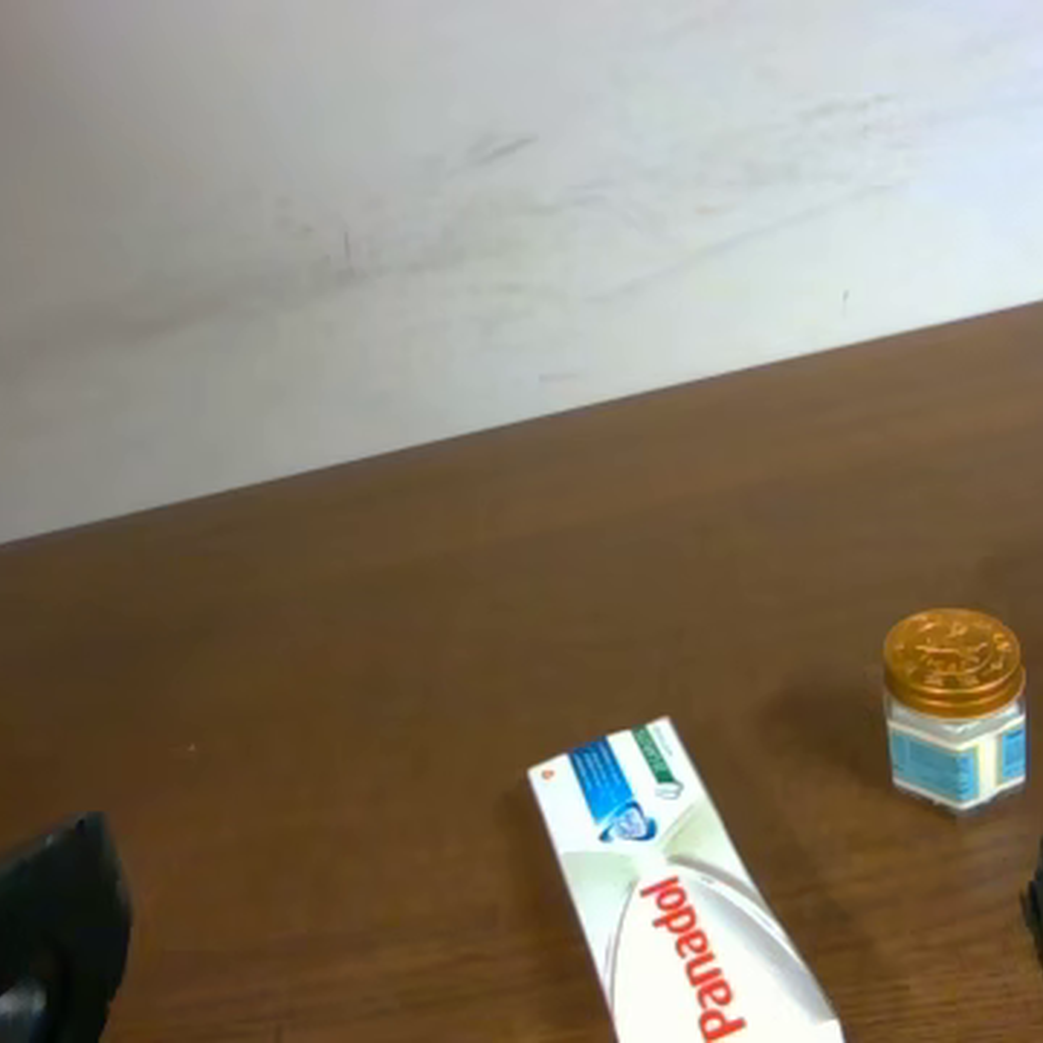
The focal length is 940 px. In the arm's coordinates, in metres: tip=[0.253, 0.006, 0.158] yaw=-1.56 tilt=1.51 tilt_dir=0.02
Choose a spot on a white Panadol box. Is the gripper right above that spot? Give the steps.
White Panadol box: pixel (705, 974)
Where the gripper would land: below the image
Error right in the image ≈ -0.002 m
Error up in the image ≈ 0.081 m
Image right, in the arm's axes = (cos(yaw), sin(yaw)) = (cos(-1.56), sin(-1.56)) = (0.011, -1.000)
Image up, in the arm's axes = (-sin(yaw), cos(yaw)) = (1.000, 0.011)
Move = error right * image right + error up * image up = -0.002 * (0.011, -1.000) + 0.081 * (1.000, 0.011) = (0.081, 0.003) m
Target = tip + move = (0.253, 0.006) + (0.081, 0.003) = (0.334, 0.009) m
Distance to move = sqrt(0.081^2 + 0.003^2) = 0.081 m
Lined up (within 0.02 m)? 0.081 >= 0.02, so no
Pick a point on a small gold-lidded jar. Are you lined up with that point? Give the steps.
Small gold-lidded jar: pixel (948, 650)
Where the gripper would land: below the image
Error right in the image ≈ 0.083 m
Error up in the image ≈ 0.157 m
Image right, in the arm's axes = (cos(yaw), sin(yaw)) = (cos(-1.56), sin(-1.56)) = (0.011, -1.000)
Image up, in the arm's axes = (-sin(yaw), cos(yaw)) = (1.000, 0.011)
Move = error right * image right + error up * image up = 0.083 * (0.011, -1.000) + 0.157 * (1.000, 0.011) = (0.158, -0.081) m
Target = tip + move = (0.253, 0.006) + (0.158, -0.081) = (0.411, -0.075) m
Distance to move = sqrt(0.158^2 + (-0.081)^2) = 0.178 m
Lined up (within 0.02 m)? 0.178 >= 0.02, so no
